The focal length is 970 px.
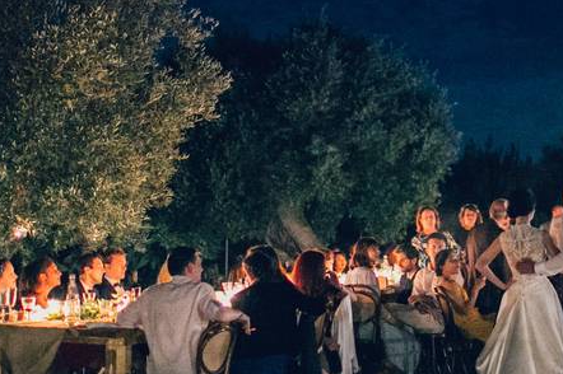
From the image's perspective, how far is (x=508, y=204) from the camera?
320 inches

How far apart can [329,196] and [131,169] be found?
439 inches

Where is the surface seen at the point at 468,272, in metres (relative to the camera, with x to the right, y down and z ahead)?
(1.98, 0.92, 10.24)

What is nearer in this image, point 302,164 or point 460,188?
point 302,164

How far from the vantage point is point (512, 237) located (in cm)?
773

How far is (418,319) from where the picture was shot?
985 cm

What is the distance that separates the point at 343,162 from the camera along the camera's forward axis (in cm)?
2499

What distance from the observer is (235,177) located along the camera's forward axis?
24.3m

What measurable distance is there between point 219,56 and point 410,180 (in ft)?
20.1

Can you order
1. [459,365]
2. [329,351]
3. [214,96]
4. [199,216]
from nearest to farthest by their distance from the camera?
1. [329,351]
2. [459,365]
3. [214,96]
4. [199,216]

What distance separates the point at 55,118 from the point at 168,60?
4.24m

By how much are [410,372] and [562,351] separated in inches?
110

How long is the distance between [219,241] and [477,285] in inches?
606

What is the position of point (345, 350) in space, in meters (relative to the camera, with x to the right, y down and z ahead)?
(0.62, 1.58, 9.42)

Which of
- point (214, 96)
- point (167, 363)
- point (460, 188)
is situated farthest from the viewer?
point (460, 188)

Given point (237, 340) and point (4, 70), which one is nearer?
point (237, 340)

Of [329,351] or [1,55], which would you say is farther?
[1,55]

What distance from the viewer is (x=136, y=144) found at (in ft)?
49.0

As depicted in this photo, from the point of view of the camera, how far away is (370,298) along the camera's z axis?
32.7ft

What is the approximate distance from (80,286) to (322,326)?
10.6ft

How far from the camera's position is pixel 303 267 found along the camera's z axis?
25.9 ft

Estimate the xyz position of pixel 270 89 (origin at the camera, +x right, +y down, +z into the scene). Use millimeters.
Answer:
(-264, -2502, 25075)

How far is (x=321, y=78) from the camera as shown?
2501 centimetres
